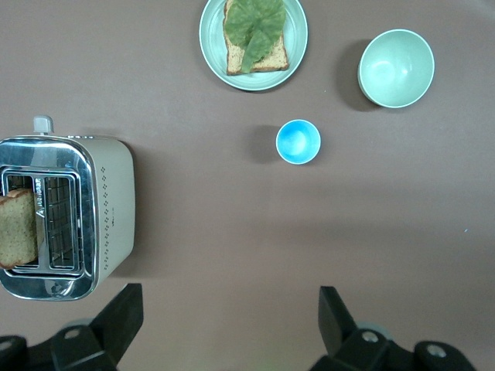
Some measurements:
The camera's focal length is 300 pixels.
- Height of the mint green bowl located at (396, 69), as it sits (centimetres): 5
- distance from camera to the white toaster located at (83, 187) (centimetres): 43
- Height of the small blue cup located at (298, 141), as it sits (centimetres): 6
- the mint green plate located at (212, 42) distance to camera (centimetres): 55
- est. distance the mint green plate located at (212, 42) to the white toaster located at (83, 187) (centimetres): 34
